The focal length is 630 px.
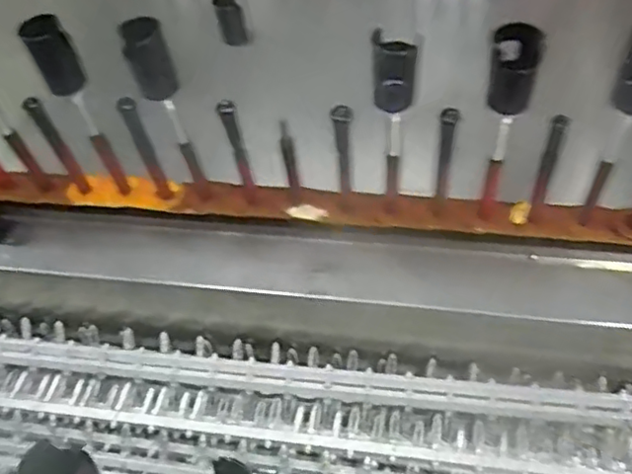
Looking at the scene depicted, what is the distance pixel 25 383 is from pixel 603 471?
68.3 cm

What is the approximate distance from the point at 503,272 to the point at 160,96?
411mm

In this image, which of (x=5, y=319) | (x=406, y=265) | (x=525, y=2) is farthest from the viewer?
(x=525, y=2)

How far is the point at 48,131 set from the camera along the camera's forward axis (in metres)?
0.708

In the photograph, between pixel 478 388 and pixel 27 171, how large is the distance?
609mm

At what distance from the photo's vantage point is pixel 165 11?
1.303 meters

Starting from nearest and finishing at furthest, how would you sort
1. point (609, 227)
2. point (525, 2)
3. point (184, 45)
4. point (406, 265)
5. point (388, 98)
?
point (388, 98) → point (609, 227) → point (406, 265) → point (525, 2) → point (184, 45)

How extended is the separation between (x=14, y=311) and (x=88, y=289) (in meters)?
0.109

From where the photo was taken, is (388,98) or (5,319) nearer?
(388,98)

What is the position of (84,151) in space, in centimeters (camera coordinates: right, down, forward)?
(-26.9, -9.9, 73.8)

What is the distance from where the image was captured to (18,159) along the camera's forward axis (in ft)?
2.538

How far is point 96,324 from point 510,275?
1.721 ft

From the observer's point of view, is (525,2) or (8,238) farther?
(525,2)

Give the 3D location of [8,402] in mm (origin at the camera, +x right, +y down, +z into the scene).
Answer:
(-379, 204, 776)

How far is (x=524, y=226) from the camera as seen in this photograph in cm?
67.3

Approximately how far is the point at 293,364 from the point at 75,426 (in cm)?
27.0

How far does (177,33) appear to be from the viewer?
1.319 m

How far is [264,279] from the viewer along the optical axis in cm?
75.6

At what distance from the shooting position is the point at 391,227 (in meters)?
0.702

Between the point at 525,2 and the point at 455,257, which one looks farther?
the point at 525,2

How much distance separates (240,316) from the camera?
2.533 feet

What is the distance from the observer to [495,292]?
710mm

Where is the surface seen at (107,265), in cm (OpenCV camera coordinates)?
(-25.8, 3.5, 78.1)
